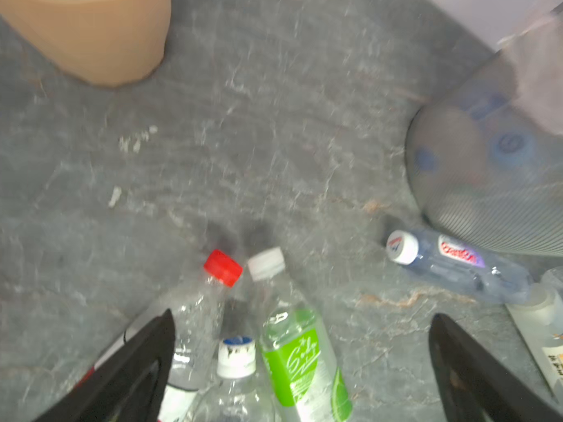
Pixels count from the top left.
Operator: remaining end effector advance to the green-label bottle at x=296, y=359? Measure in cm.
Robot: 7.3 cm.
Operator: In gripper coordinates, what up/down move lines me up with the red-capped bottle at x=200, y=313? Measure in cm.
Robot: Down: 10.0 cm.
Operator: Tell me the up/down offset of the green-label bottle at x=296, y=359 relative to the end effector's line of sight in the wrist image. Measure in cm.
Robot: Down: 13.0 cm.
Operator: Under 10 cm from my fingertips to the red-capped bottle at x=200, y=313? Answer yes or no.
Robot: No.
